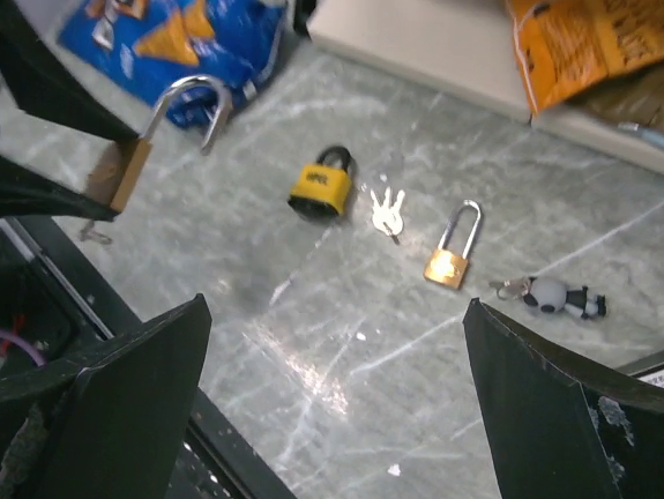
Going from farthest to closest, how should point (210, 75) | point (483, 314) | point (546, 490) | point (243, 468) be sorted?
point (210, 75) → point (243, 468) → point (483, 314) → point (546, 490)

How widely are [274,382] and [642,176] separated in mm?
344

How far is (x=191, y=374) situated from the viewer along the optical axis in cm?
13.6

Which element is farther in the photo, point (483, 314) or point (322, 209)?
point (322, 209)

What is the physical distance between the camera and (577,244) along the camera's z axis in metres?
0.345

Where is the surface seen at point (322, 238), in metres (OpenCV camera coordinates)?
(-0.008, -0.010, 0.415)

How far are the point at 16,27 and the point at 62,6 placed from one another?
496mm

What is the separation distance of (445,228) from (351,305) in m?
0.103

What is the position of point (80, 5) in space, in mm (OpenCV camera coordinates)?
(-305, -296, 562)

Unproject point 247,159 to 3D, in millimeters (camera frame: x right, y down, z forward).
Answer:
(-85, -90, 463)

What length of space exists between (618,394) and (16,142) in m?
0.694

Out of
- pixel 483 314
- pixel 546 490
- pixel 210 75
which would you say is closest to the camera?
pixel 546 490

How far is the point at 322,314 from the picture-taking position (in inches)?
15.64

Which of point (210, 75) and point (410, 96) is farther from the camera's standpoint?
point (210, 75)

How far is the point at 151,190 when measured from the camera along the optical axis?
49.3 cm

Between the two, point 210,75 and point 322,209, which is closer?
point 322,209

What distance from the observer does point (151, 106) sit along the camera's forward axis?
49.4cm

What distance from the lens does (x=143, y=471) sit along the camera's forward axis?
0.350 feet

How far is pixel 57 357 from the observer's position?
0.473m

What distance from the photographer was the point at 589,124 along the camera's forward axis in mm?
335

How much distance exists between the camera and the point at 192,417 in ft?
1.369

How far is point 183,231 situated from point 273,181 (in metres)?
0.107

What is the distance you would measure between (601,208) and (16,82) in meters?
0.407
